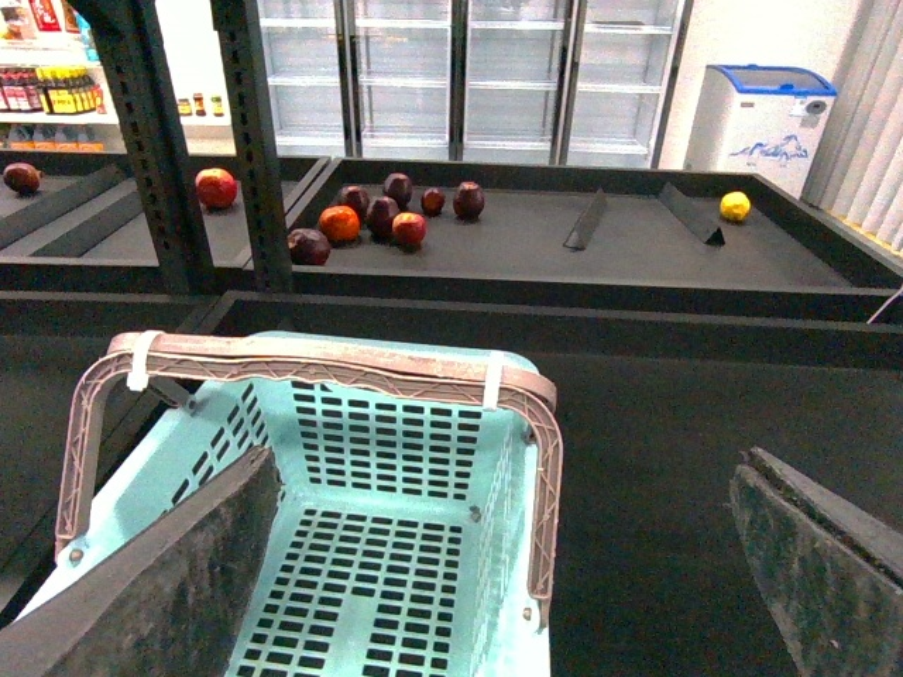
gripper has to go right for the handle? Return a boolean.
False
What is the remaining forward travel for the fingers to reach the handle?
20.3 centimetres.
